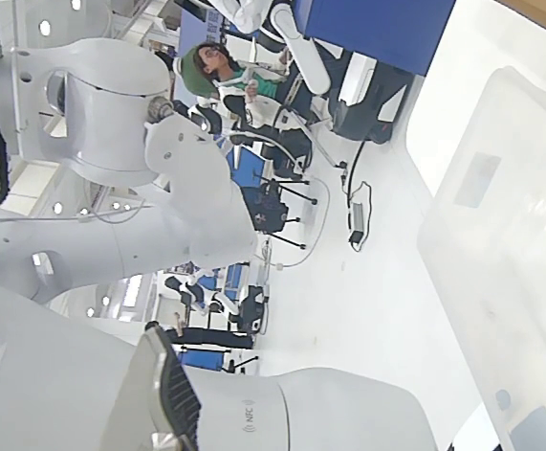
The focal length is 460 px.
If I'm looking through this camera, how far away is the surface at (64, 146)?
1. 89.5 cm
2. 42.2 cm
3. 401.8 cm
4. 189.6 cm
2.
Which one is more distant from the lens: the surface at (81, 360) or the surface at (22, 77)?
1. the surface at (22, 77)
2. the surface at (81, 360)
2.
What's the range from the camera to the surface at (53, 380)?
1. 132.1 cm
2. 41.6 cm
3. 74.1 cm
2.
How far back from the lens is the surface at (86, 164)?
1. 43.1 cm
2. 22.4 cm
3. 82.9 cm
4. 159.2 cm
1.
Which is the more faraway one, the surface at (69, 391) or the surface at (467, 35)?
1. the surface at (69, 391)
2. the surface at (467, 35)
2.
